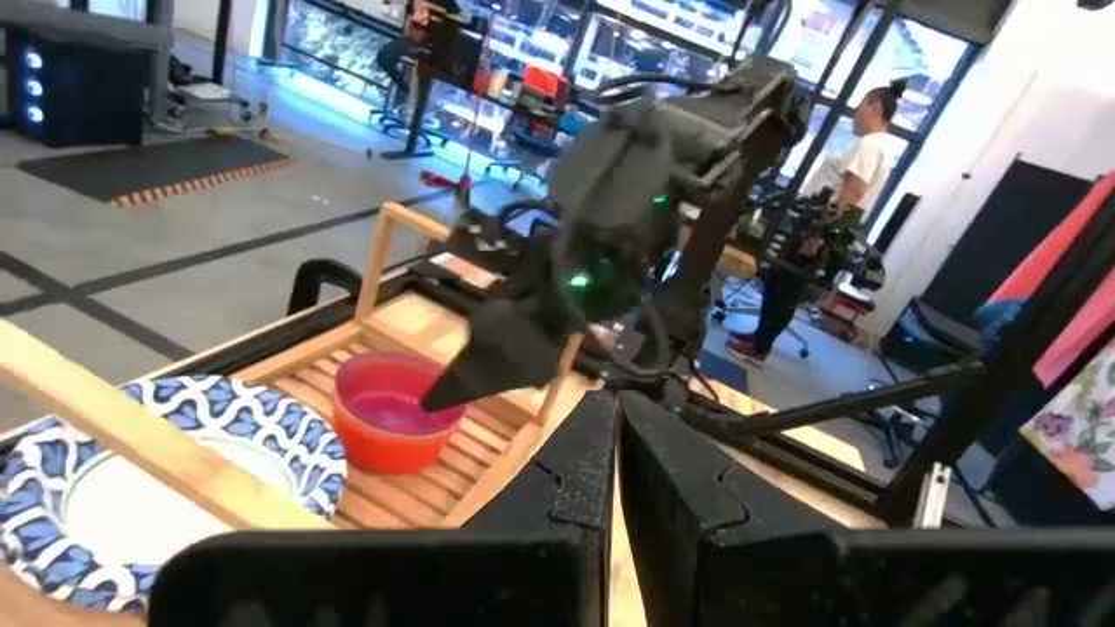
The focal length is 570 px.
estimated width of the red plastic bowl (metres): 0.11
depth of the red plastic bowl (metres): 0.47
